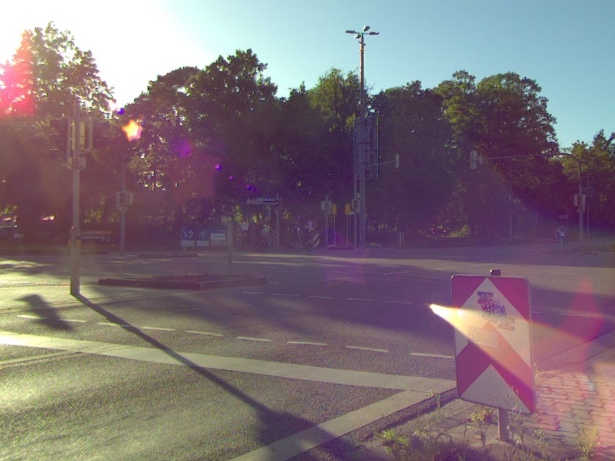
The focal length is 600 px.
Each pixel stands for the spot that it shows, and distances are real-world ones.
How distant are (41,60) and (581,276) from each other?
141 ft

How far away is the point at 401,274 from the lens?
15731 mm

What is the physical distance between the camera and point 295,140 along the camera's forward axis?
2163 inches

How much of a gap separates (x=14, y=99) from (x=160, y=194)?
13091mm

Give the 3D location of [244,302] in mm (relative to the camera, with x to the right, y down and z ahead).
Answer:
(-1043, 1134, 9974)

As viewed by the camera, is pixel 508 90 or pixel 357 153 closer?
pixel 357 153

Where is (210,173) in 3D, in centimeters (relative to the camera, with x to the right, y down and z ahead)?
(-860, -482, 5270)

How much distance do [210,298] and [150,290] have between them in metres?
1.75

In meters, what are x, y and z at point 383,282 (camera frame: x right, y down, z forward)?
(1.67, 1.09, 13.33)

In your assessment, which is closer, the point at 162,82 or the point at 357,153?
the point at 357,153

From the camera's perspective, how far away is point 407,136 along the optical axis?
61.2m

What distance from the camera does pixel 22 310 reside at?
873 cm

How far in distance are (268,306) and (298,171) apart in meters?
45.0

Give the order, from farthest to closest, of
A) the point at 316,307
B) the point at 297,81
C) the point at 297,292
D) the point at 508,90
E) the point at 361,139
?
1. the point at 508,90
2. the point at 297,81
3. the point at 361,139
4. the point at 297,292
5. the point at 316,307

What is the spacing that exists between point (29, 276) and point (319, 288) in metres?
7.29

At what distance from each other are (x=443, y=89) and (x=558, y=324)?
6941cm

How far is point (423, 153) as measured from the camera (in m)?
62.8

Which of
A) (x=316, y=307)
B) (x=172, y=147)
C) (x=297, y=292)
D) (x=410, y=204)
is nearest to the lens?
(x=316, y=307)

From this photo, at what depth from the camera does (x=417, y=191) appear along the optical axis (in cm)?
6525

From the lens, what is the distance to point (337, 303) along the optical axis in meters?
10.1

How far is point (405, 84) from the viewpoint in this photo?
67226mm

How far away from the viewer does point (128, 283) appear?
12.6m

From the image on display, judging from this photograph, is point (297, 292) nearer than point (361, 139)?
Yes
